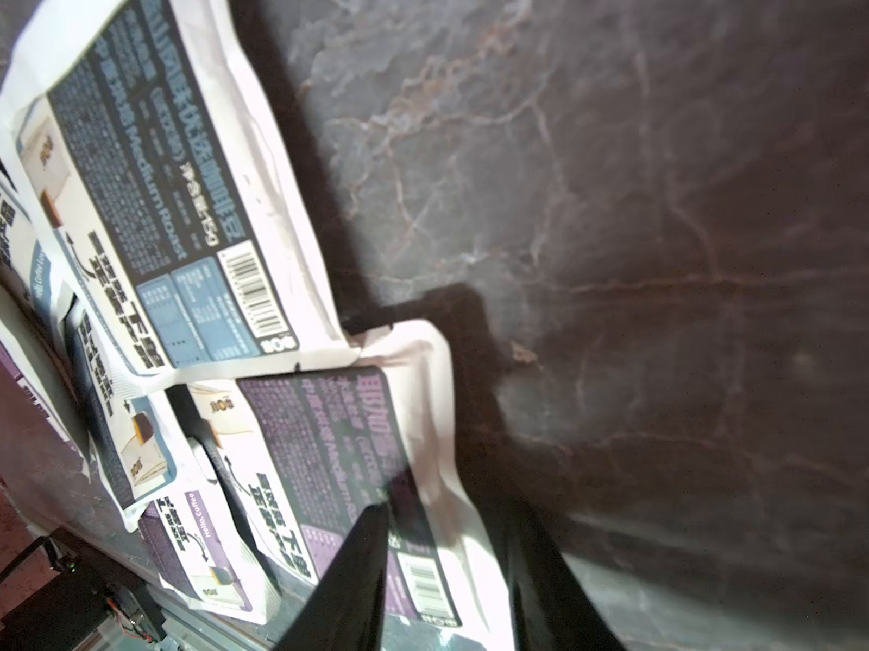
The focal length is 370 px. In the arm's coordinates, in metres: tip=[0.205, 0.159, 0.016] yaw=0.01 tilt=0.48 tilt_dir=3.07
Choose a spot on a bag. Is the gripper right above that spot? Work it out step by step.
Bag: at (130, 127)
Where the gripper would land: (443, 526)
Gap right in the image ≈ -0.081 m
Gap up in the image ≈ 0.088 m
Image right, in the arm's axes = (cos(yaw), sin(yaw)) = (cos(0.01), sin(0.01)) = (1.000, 0.010)
Image up, in the arm's axes = (-sin(yaw), cos(yaw)) = (-0.010, 1.000)
Move = gap right × image right + gap up × image up = -0.081 × (1.000, 0.010) + 0.088 × (-0.010, 1.000) = (-0.082, 0.087) m
Goal = tip + move = (0.205, 0.159) + (-0.082, 0.087) = (0.123, 0.246) m
Distance to move = √((-0.082)² + 0.087²) = 0.120 m
Lined up (within 0.02 m)? 0.120 ≥ 0.02, so no
